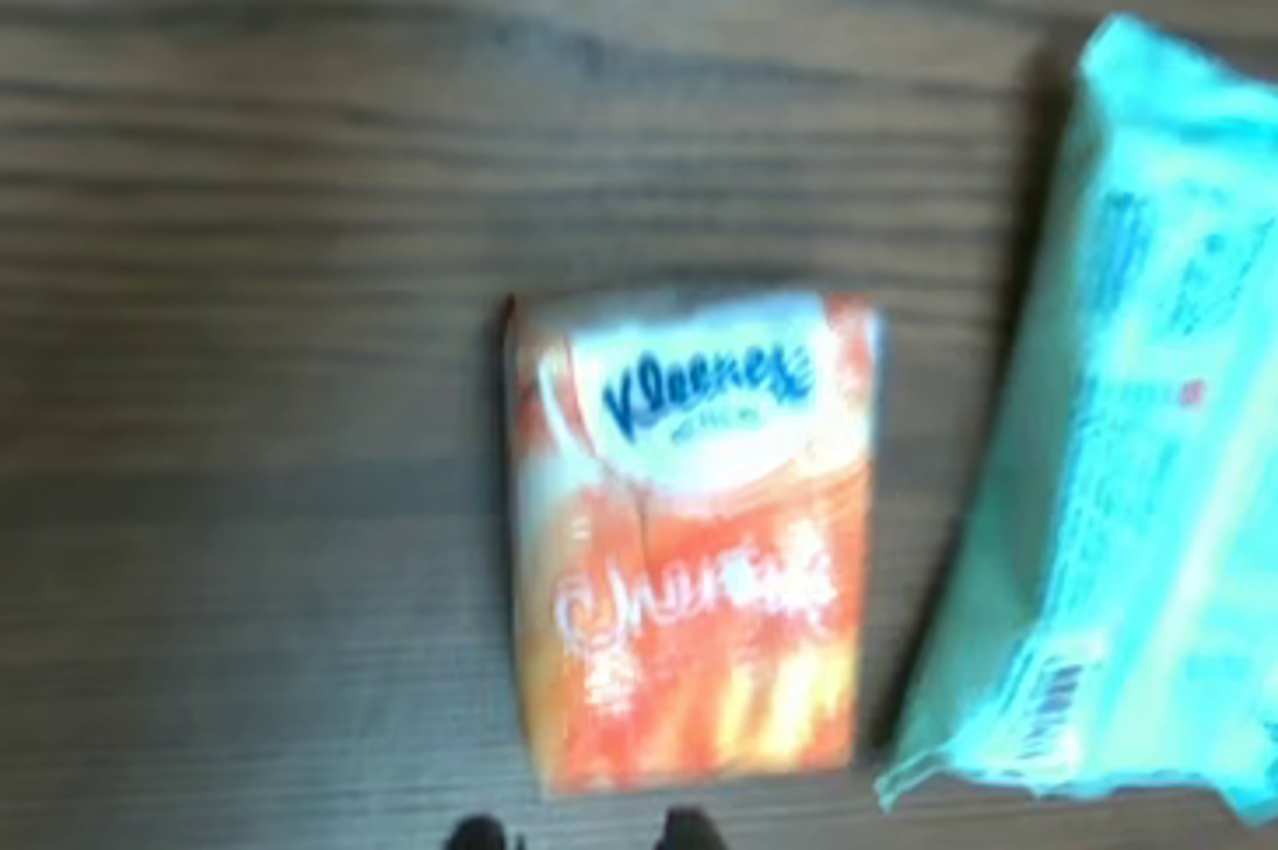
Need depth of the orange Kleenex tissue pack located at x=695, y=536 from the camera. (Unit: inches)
6.5 in.

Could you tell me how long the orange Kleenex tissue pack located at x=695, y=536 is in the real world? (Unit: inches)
3.0 in.

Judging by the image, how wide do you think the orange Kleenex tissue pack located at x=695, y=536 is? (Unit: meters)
0.053 m.

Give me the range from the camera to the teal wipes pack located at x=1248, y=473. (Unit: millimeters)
177 mm.

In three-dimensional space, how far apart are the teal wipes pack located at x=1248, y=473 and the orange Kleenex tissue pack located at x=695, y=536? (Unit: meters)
0.090 m.

